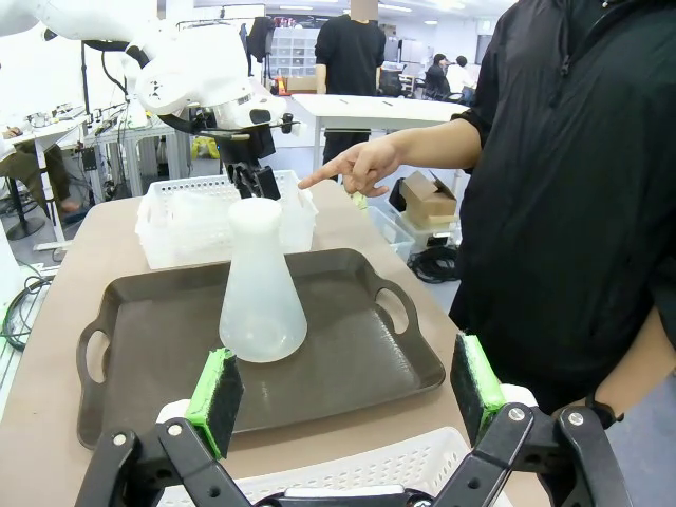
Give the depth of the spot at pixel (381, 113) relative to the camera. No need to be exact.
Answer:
Somewhere near 198 cm.
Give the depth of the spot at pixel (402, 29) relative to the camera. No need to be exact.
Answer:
Somewhere near 550 cm.
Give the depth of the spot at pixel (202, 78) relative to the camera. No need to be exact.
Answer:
Somewhere near 44 cm.
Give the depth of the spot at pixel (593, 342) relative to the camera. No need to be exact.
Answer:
Somewhere near 38 cm.
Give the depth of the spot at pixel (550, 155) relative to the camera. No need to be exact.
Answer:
Somewhere near 38 cm.
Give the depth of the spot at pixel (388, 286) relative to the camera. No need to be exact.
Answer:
Somewhere near 58 cm.
